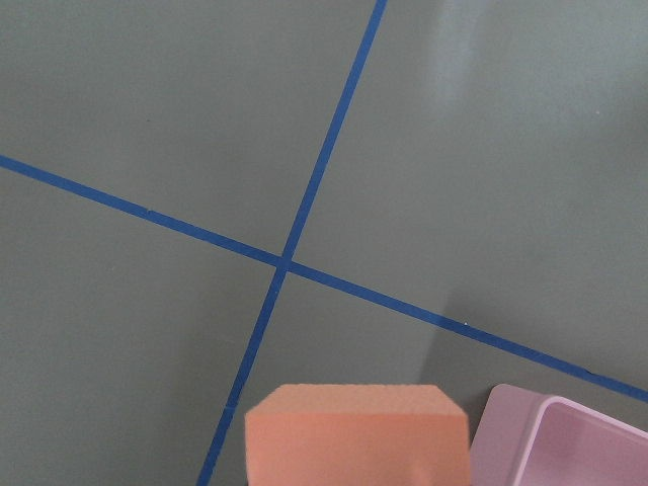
What's the range from the camera to the spot at pixel (366, 369)? Round it.

43 cm

Who is nearer to the camera, the spot at pixel (429, 408) or the spot at pixel (189, 47)?

the spot at pixel (429, 408)

How far back from the lens is the spot at pixel (137, 93)? Round it.

44 cm

How far does the camera sit from the spot at pixel (555, 150)? Round it.

45 cm

Camera distance of the spot at pixel (290, 242)? Round it.

43 cm

Is the spot at pixel (415, 367) in excess of 100 cm from the lens? (yes/no)

no

